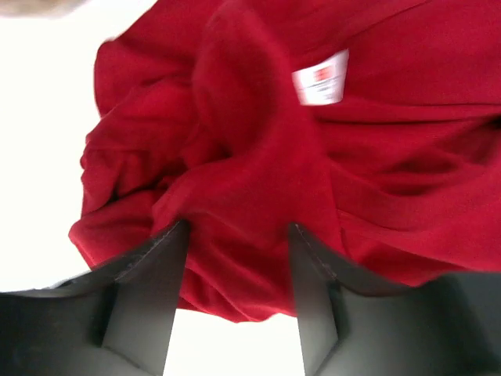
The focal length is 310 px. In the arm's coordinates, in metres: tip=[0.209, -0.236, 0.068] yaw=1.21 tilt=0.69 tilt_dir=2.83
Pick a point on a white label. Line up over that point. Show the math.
White label: at (318, 84)
Where the gripper would land: (236, 227)
Offset right in the image ≈ 0.038 m
Offset up in the image ≈ 0.068 m
Image right, in the arm's axes = (cos(yaw), sin(yaw)) = (cos(1.21), sin(1.21)) = (0.353, 0.936)
Image up, in the arm's axes = (-sin(yaw), cos(yaw)) = (-0.936, 0.353)
Move = offset right * image right + offset up * image up = 0.038 * (0.353, 0.936) + 0.068 * (-0.936, 0.353) = (-0.050, 0.060) m
Goal = tip + move = (0.209, -0.236) + (-0.050, 0.060) = (0.159, -0.176) m
Distance to move = sqrt((-0.050)^2 + 0.060^2) = 0.078 m
Lined up before moving (within 0.02 m)? 0.078 >= 0.02, so no
